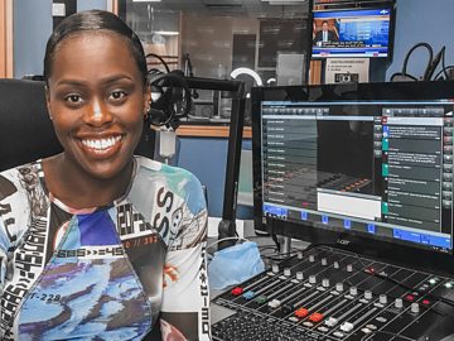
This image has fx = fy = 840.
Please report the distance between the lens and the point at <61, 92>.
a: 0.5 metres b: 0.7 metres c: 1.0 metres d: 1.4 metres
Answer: d
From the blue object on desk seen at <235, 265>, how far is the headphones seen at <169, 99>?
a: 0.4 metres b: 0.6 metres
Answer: a
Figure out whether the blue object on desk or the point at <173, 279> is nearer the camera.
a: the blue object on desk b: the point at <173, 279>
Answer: b
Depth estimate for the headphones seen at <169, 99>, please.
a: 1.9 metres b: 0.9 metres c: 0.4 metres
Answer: a
